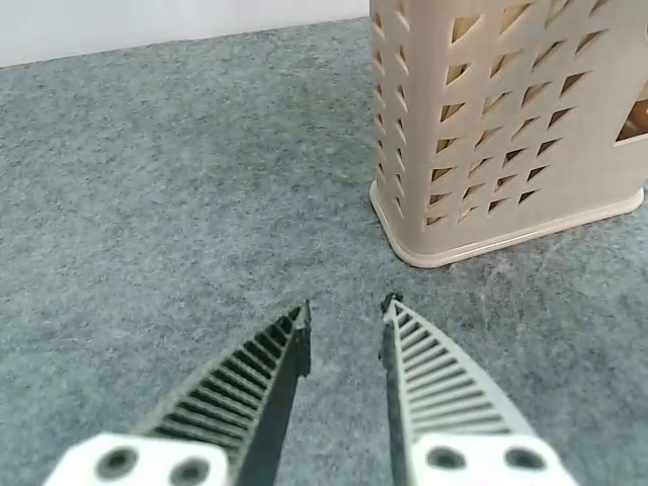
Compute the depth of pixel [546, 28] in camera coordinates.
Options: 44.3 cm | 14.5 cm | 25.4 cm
14.5 cm
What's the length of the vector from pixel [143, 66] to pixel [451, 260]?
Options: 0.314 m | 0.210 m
0.314 m
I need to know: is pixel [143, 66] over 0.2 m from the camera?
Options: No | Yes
Yes
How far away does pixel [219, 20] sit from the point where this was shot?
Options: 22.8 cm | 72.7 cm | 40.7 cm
40.7 cm
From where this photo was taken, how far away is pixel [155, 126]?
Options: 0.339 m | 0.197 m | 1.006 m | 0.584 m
0.339 m
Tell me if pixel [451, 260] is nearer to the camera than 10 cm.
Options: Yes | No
No
